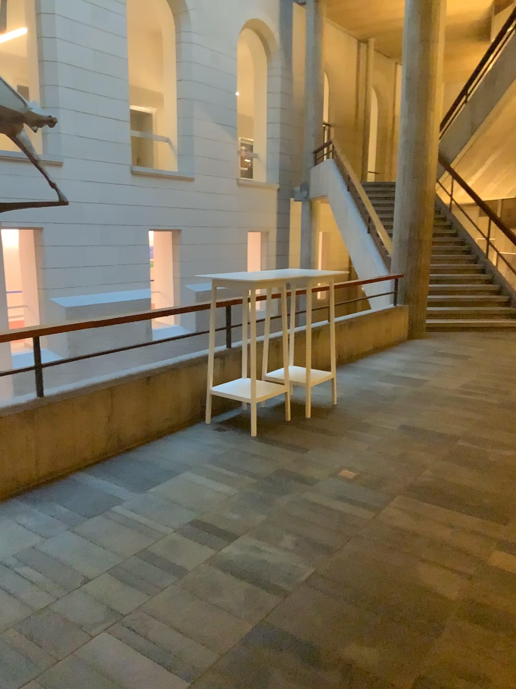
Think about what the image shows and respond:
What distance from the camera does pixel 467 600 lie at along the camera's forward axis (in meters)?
2.37

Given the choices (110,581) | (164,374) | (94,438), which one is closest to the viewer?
(110,581)

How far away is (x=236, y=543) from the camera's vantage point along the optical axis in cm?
279

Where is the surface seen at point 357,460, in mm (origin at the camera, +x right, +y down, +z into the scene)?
(674, 826, 3824)

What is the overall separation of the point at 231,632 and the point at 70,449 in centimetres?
187

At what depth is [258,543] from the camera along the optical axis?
2.80 meters

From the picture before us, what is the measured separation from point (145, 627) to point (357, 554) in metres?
1.04

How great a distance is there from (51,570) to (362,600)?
1375 mm

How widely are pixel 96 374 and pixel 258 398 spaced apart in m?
1.27

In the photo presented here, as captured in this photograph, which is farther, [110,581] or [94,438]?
[94,438]

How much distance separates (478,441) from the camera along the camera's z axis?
413 cm

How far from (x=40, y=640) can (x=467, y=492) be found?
7.84 ft

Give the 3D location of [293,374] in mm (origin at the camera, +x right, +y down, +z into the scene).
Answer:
(308, 317, 4871)

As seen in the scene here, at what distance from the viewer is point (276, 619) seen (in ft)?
7.39

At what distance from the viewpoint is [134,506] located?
3.16 metres

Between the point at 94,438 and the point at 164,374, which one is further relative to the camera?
the point at 164,374

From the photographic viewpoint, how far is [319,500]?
325cm

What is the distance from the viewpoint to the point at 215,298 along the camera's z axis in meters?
4.44

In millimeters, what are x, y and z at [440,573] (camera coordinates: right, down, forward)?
(824, 1058, 2557)

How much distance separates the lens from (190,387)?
4.55m

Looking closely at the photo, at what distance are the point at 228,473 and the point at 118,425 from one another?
89 cm

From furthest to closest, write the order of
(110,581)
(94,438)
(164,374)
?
(164,374), (94,438), (110,581)
